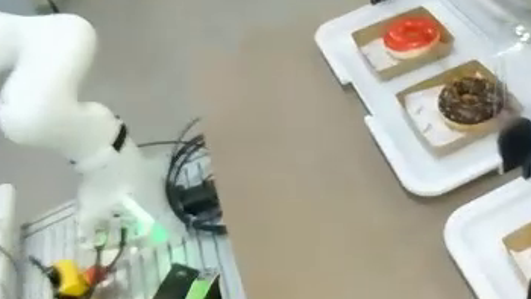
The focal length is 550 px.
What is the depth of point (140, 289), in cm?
90.0
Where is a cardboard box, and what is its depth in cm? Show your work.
Position in the image: (369, 43)
Edges: (365, 58), (444, 26)
Apparent size = √((444 − 365)² + (58 − 26)²) = 85 px
Physical size ≈ 14.4 cm
Distance from the camera = focal length × physical size ÷ apparent size = 550 × 14.4 ÷ 85 = 93.2 cm
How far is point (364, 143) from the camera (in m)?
0.802
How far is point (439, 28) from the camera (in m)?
0.902
